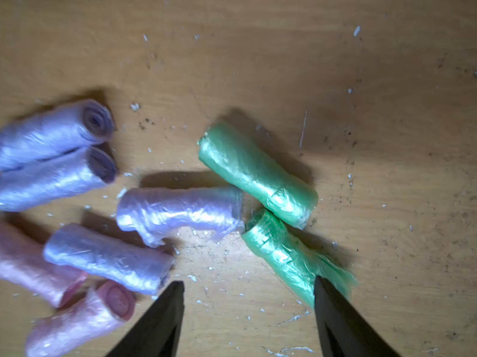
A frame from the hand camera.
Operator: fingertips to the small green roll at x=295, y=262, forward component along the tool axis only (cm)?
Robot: Around 6.1 cm forward.
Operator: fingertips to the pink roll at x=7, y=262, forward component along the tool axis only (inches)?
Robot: Roughly 2.7 in ahead of the tips.
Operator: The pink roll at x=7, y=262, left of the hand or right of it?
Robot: Left, as far as I can tell.
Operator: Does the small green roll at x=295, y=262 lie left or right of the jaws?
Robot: Looks like right.
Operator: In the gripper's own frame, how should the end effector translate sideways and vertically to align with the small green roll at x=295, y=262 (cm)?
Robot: Move the gripper 4.2 cm right and 5.0 cm down.
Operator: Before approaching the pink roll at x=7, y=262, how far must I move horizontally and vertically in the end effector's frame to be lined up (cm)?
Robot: The alignment correction needed for the pink roll at x=7, y=262 in the gripper's own frame is 22.0 cm left and 6.0 cm down.
